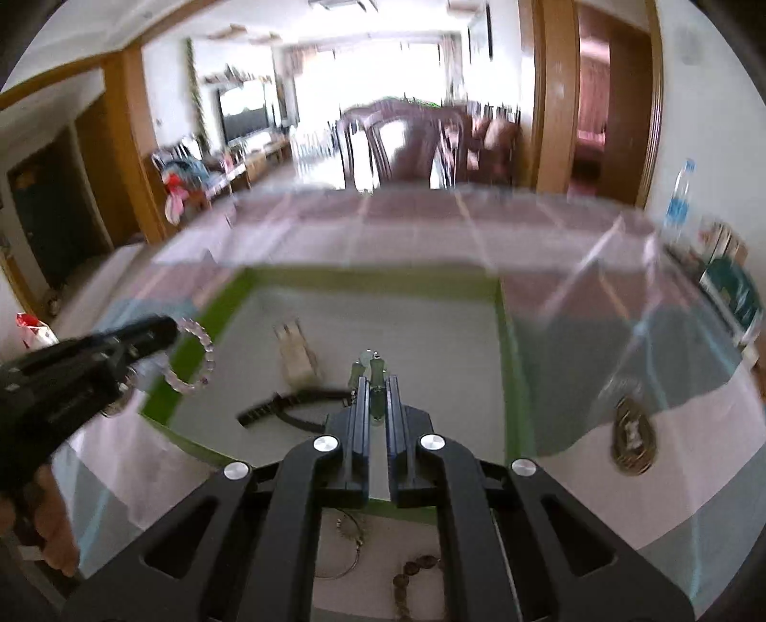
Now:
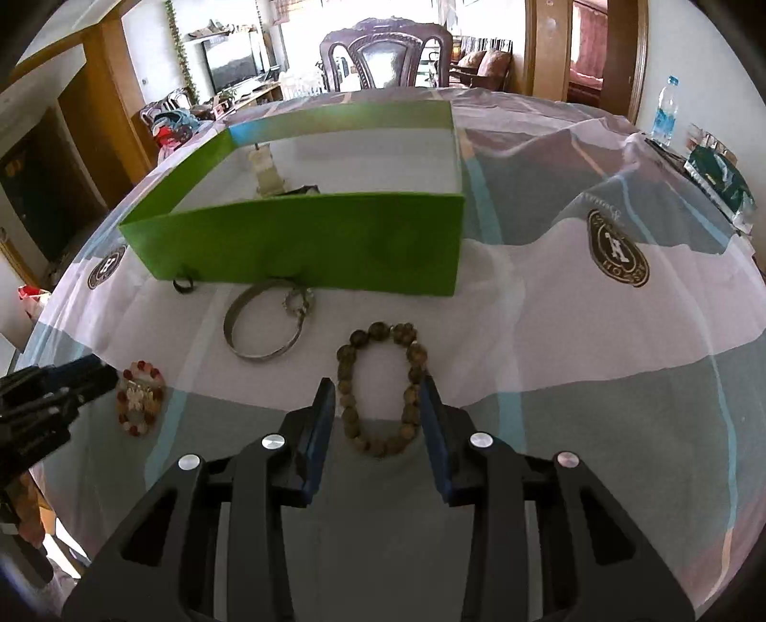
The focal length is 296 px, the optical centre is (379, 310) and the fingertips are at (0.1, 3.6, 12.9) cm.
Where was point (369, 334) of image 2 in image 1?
[419, 565]
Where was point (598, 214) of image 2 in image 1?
[624, 401]
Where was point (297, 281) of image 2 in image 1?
[349, 509]
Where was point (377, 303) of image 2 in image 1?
[424, 534]
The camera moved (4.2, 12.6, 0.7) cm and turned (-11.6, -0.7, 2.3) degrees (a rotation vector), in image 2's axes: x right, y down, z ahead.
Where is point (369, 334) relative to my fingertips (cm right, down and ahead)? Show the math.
Same point in image 1: (419, 565)
Lens distortion: too large to triangulate
Depth ≈ 17.0 cm
Right of the camera = (x - centre x) × depth / focal length = (369 - 379) × 17.0 / 296 = -0.6 cm
Down from the camera = (y - centre y) × depth / focal length = (334 - 310) × 17.0 / 296 = 1.4 cm
Offset = (right, down, depth) - fingertips = (-0.6, 1.4, 17.0) - (0.1, 3.6, 12.9) = (-0.7, -2.2, 4.1) cm
Between the fingers? no
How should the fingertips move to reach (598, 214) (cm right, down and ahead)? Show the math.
Same point in image 1: (624, 401)
Lens distortion: too large to triangulate
Depth ≈ 20.6 cm
Right of the camera ≈ 20.2 cm
Down from the camera ≈ -8.9 cm
Offset = (right, down, depth) - fingertips = (20.2, -8.9, 20.6) - (0.1, 3.6, 12.9) = (20.1, -12.5, 7.7) cm
Between the fingers? no
